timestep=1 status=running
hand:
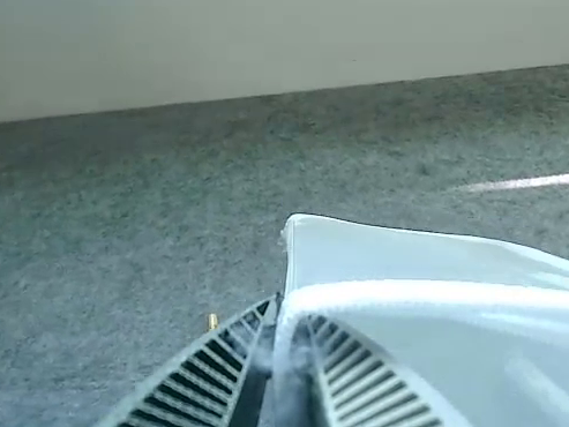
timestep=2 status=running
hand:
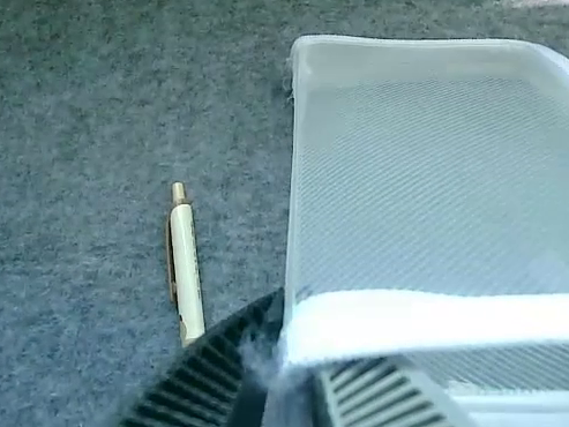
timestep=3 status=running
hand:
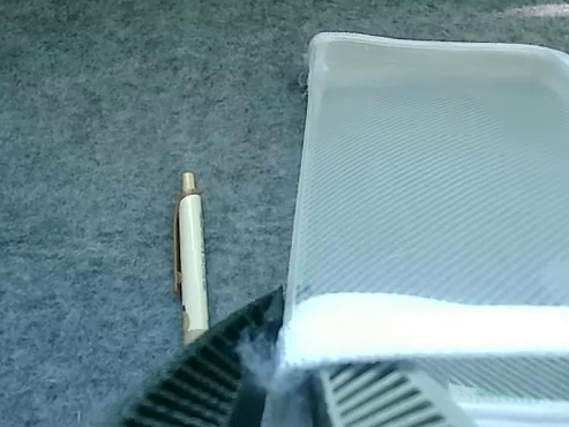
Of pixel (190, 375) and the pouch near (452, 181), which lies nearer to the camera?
pixel (190, 375)
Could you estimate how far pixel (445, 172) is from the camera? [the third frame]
236 mm
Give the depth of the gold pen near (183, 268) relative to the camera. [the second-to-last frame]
233 mm
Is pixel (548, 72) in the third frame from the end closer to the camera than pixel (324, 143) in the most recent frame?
no
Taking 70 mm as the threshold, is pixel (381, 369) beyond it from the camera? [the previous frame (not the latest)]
yes
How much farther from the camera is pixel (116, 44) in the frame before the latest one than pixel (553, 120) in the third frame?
51 mm
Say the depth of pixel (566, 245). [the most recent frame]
218 mm
